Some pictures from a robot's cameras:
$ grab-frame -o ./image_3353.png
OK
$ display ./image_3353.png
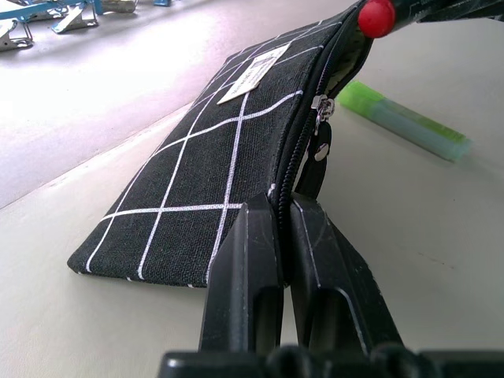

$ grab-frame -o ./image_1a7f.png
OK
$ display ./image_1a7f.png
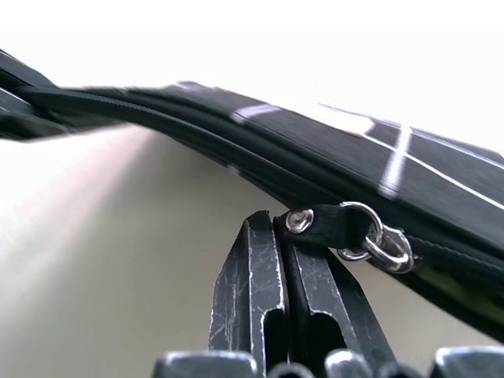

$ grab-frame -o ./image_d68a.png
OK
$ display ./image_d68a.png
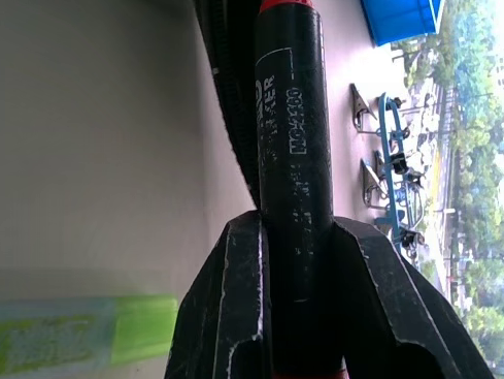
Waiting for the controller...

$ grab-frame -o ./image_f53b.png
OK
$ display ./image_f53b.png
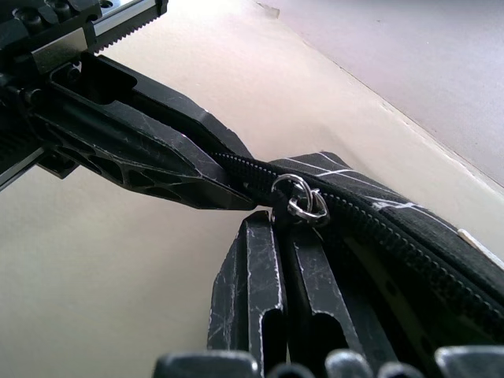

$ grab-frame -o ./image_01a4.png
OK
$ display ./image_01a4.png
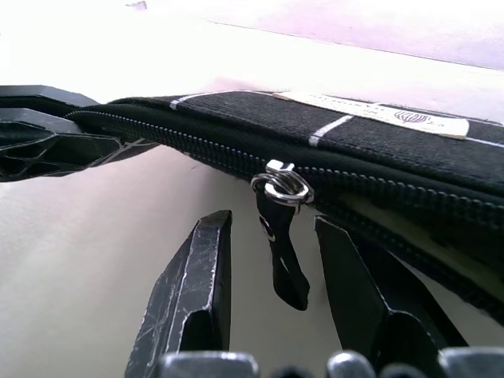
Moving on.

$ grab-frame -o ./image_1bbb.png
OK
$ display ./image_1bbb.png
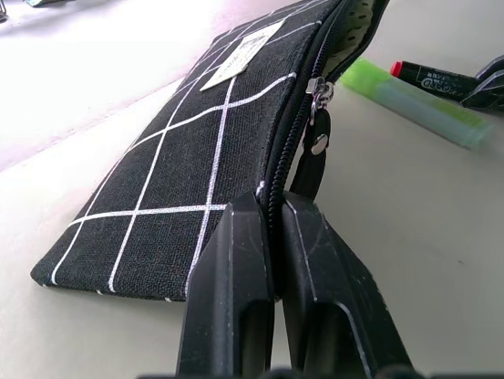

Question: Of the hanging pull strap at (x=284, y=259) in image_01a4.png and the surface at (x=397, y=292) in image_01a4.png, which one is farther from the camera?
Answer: The hanging pull strap at (x=284, y=259) in image_01a4.png is more distant.

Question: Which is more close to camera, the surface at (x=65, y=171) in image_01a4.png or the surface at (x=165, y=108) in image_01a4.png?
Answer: The surface at (x=165, y=108) in image_01a4.png is the nearer one.

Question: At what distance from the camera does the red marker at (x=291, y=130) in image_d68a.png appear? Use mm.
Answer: 91 mm or so.

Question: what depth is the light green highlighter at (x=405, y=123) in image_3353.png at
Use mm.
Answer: Looks like 258 mm.

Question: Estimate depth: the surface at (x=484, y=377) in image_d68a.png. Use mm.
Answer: 54 mm or so.

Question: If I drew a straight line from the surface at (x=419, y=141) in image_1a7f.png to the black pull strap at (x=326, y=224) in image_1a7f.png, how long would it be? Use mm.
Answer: 61 mm

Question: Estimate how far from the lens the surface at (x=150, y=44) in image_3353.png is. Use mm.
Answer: The camera is 349 mm from the surface at (x=150, y=44) in image_3353.png.

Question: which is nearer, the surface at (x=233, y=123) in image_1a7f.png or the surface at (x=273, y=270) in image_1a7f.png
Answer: The surface at (x=273, y=270) in image_1a7f.png, I think.

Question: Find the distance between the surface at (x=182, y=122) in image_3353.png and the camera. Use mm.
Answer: Depth: 202 mm.

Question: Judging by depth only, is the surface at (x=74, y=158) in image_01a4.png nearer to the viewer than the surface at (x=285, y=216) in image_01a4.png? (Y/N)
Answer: N.

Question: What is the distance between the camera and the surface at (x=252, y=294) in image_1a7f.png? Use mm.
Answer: Around 61 mm.

